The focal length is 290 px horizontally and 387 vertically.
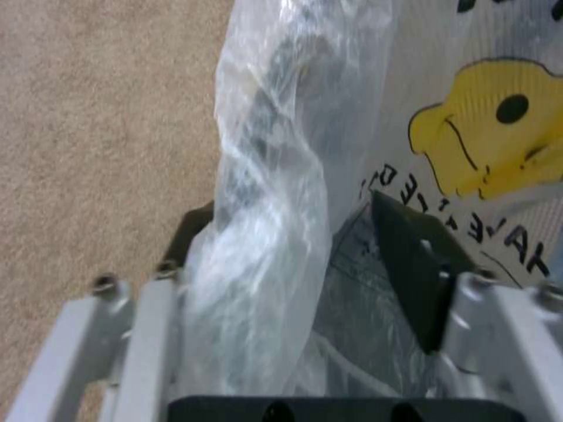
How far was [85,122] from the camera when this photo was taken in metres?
0.347

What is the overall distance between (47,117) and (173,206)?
0.599 feet

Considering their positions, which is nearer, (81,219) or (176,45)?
(81,219)

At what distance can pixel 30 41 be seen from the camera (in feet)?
1.218

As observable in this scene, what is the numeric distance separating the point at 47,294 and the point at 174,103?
21.0 cm

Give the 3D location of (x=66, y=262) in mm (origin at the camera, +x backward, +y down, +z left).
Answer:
(-308, 39, 232)

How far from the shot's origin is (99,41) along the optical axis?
375 millimetres

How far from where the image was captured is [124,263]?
1.017ft

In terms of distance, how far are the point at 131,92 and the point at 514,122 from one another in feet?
1.266

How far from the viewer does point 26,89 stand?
1.163ft

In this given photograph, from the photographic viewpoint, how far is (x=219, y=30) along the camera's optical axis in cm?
38.8

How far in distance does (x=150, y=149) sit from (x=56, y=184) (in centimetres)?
10.9

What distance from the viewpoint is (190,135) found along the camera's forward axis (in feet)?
1.145

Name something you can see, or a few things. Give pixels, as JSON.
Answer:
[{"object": "crinkly white bag", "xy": [275, 193]}]

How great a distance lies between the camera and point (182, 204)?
12.92 inches

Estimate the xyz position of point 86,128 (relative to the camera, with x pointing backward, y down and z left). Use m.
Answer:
(-0.345, -0.078, 0.236)

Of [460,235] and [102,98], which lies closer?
[460,235]

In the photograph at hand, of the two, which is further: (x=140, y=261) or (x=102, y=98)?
(x=102, y=98)
